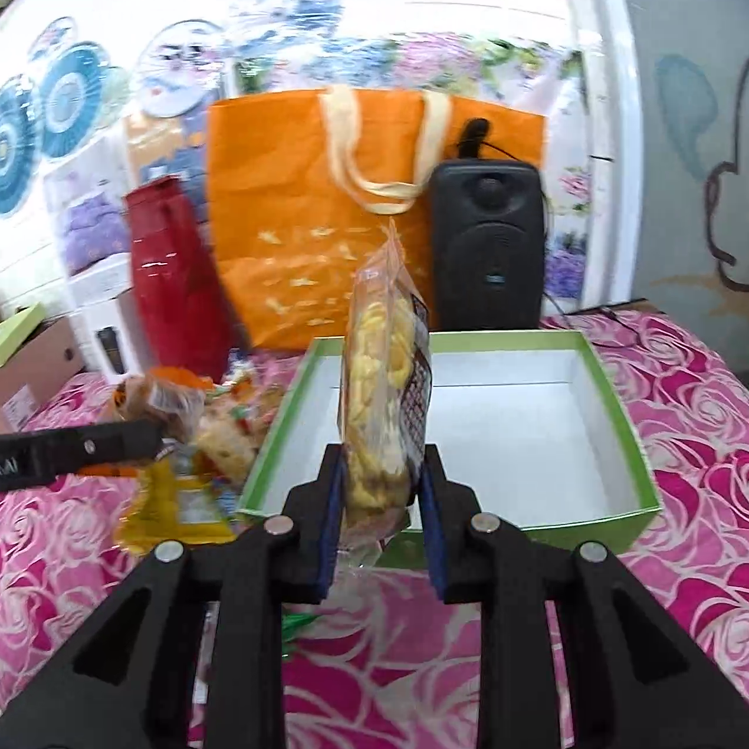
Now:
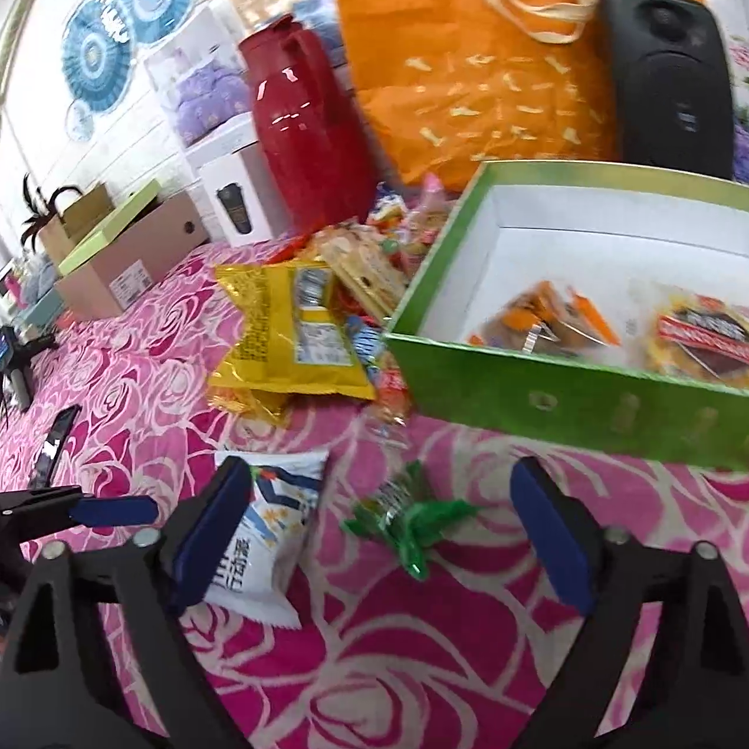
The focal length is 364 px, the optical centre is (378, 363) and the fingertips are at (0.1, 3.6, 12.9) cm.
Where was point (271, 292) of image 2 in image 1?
[155, 467]
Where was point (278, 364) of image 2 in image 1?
[167, 525]
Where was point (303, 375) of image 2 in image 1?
[186, 531]
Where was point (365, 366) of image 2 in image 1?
[228, 520]
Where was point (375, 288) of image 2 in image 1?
[231, 457]
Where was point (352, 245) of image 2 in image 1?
[211, 422]
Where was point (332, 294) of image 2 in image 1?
[199, 464]
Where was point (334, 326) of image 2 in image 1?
[203, 491]
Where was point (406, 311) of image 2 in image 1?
[252, 491]
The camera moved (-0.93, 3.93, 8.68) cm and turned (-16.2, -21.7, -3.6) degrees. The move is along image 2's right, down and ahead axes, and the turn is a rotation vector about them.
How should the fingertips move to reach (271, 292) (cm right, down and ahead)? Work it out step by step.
Match in image 1: (155, 467)
Lens distortion: too large to triangulate
Estimated depth ≈ 20.0 cm
Right of the camera ≈ -6.1 cm
Down from the camera ≈ -4.1 cm
From the fingertips = (right, down, depth) − fingertips = (-6.1, -4.1, 20.0) − (0.1, 3.6, 12.9) = (-6.2, -7.7, 7.1) cm
Would closing now pinch that exact spot? no
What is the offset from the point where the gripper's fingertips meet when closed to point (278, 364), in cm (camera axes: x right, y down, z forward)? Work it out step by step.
Match in image 1: (167, 525)
Lens distortion: too large to triangulate
Estimated depth ≈ 19.1 cm
Right of the camera ≈ -5.4 cm
Down from the camera ≈ 0.1 cm
From the fingertips = (right, down, depth) − fingertips = (-5.4, 0.1, 19.1) − (0.1, 3.6, 12.9) = (-5.5, -3.5, 6.2) cm
Would closing now pinch that exact spot? no
